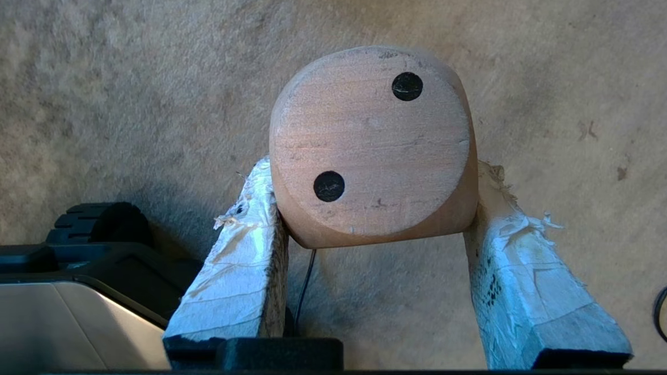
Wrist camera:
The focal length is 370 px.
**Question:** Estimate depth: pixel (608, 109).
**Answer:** 48.0 centimetres

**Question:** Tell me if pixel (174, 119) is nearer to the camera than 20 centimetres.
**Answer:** no

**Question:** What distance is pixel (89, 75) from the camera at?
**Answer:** 49.1 centimetres

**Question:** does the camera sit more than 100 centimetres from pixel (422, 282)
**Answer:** no

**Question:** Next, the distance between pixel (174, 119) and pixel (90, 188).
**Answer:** 16.8 centimetres

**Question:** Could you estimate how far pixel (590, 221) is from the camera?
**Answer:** 52.3 centimetres

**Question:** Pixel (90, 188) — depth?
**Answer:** 53.2 centimetres

